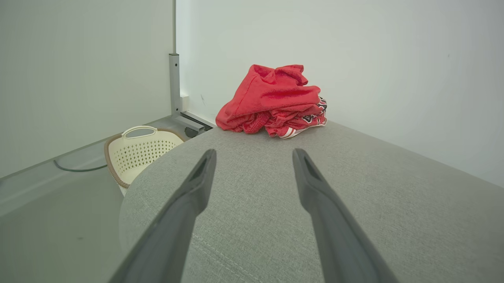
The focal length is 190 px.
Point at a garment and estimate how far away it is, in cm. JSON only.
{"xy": [273, 102], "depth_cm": 35.7}
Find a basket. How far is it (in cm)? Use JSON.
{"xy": [136, 151], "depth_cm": 77.8}
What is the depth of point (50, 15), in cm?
52.4
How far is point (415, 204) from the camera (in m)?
0.288
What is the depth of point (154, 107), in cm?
97.5
